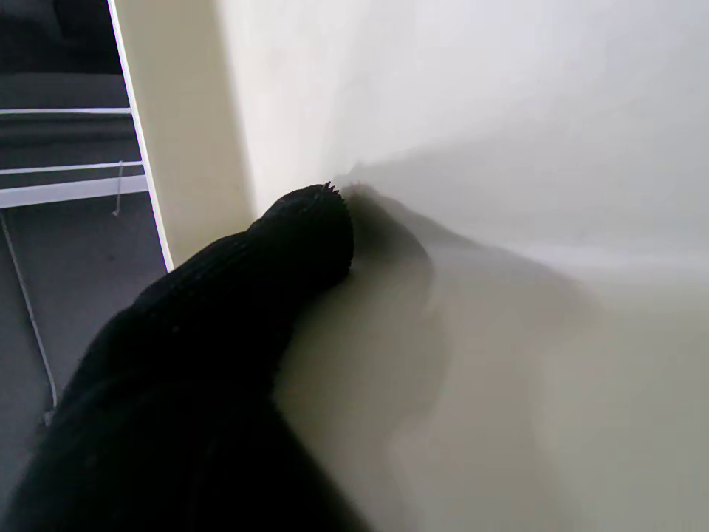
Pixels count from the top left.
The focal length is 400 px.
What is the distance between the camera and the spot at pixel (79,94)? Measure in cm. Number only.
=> 231
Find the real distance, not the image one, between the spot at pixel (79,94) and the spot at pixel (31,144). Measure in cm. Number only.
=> 40
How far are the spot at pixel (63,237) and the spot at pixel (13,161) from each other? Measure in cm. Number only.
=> 49
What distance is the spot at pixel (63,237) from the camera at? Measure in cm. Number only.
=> 238
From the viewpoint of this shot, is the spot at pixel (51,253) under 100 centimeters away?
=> no
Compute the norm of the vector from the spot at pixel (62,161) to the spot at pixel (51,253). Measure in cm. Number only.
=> 55
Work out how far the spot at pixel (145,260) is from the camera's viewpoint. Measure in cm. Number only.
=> 262
